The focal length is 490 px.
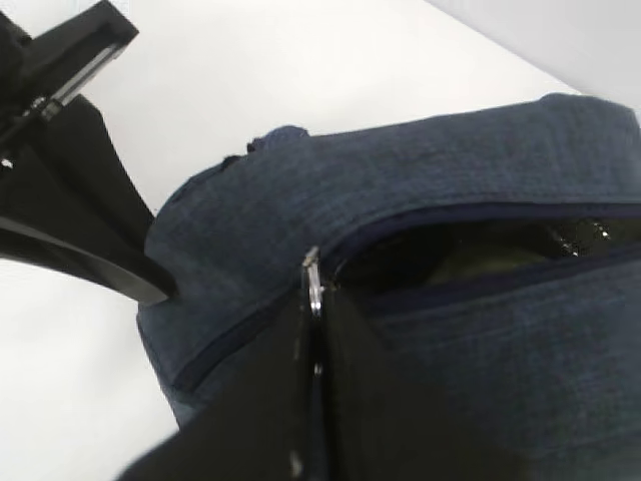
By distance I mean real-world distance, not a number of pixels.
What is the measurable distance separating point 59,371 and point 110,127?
23.1cm

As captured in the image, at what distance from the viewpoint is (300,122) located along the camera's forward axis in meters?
0.478

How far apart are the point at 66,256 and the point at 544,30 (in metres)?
0.512

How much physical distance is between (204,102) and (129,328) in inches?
9.41

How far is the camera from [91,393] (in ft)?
1.058

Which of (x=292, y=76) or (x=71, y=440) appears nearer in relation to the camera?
(x=71, y=440)

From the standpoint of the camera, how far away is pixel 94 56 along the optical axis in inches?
8.31

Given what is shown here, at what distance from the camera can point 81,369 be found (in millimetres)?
331

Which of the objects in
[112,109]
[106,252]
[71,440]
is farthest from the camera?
[112,109]

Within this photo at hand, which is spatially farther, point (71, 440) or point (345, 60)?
point (345, 60)

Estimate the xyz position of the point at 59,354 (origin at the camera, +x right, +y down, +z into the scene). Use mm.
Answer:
(-179, 90, 336)

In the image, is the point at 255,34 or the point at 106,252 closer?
the point at 106,252

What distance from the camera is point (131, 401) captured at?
32.0 centimetres

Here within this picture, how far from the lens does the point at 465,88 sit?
0.520m

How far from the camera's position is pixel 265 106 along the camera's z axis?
489 mm

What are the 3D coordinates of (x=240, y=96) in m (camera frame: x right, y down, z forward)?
(-0.082, -0.126, 0.495)

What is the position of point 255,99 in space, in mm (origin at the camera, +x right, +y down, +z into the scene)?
(-67, -123, 494)

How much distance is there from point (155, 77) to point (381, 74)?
9.23 inches

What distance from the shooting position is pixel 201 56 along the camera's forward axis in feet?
1.736

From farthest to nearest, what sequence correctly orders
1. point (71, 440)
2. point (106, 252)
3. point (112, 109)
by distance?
point (112, 109) → point (71, 440) → point (106, 252)

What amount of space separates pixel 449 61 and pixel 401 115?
110mm

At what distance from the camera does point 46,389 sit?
32.3 cm

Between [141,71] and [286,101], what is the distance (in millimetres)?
155
